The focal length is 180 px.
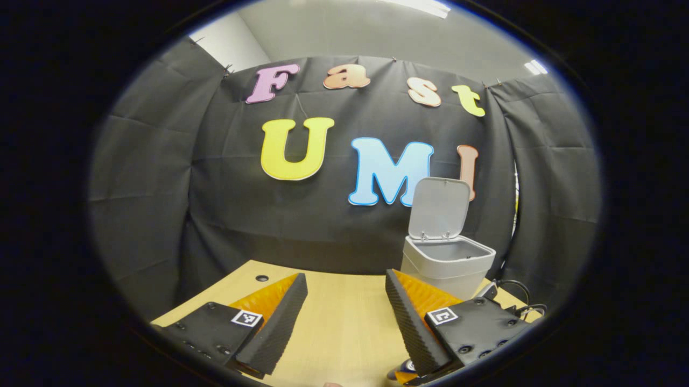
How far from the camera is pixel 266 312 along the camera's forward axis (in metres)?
0.073

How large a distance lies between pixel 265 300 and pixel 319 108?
865 millimetres

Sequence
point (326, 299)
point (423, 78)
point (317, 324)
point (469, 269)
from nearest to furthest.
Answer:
point (469, 269) → point (317, 324) → point (326, 299) → point (423, 78)

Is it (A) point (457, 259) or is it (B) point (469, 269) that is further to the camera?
(A) point (457, 259)

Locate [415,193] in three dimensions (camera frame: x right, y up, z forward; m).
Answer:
(0.220, 0.017, 0.479)

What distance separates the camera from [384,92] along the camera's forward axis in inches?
28.62

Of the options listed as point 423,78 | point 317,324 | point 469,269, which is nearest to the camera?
point 469,269

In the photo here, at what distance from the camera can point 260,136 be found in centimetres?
73.5

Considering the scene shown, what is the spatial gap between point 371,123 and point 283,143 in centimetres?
42.5

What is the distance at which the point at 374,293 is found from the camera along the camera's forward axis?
1.880 feet

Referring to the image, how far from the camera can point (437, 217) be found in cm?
48.2

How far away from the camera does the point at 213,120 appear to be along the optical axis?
2.364 ft

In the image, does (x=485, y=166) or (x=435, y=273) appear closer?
(x=435, y=273)

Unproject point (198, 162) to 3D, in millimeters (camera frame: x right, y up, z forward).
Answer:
(-843, 242, 728)

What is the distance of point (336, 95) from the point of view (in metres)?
0.729

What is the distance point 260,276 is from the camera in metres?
0.629

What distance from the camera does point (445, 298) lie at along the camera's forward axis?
3.10 inches

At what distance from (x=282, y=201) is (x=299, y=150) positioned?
0.279 meters

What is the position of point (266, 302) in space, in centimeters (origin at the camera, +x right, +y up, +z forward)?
(-4.9, -7.7, 8.5)

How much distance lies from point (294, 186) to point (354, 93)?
618mm

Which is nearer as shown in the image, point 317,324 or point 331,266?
point 317,324

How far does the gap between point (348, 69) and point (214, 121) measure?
2.837 feet

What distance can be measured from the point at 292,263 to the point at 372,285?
39.7 centimetres
